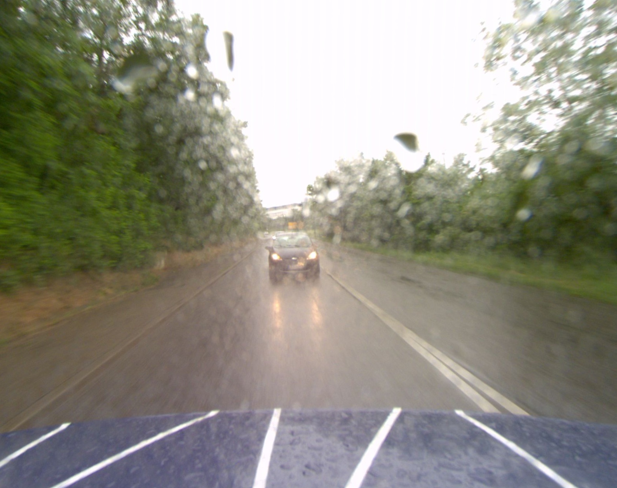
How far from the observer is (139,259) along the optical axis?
467 inches

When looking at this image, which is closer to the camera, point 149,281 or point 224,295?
point 224,295

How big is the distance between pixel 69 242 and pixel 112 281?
2.56 metres

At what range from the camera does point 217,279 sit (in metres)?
11.8

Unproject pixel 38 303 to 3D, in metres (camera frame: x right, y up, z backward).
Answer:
(-5.36, -1.18, -6.58)

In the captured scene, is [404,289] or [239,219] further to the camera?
[239,219]

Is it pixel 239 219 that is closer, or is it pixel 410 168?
pixel 410 168

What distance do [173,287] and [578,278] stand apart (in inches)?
449

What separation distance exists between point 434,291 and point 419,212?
10.7 m

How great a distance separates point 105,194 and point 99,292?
9.41 ft

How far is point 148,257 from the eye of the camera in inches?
510

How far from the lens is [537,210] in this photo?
12373 millimetres

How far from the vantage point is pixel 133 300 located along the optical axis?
9029 millimetres

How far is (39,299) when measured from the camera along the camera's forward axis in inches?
263

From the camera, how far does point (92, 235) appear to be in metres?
8.62

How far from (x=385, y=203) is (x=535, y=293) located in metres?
16.9

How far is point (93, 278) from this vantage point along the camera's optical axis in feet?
29.6

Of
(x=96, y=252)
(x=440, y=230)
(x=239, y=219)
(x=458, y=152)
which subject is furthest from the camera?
(x=239, y=219)

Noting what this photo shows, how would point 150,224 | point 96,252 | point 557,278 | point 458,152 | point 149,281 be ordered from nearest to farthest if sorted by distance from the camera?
1. point 96,252
2. point 557,278
3. point 149,281
4. point 150,224
5. point 458,152

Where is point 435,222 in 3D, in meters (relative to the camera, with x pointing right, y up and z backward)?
(6.79, 1.18, -19.87)

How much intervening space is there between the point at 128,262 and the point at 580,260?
13978mm

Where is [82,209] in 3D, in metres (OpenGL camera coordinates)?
(-5.64, 0.86, -8.31)

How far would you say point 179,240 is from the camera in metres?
17.0
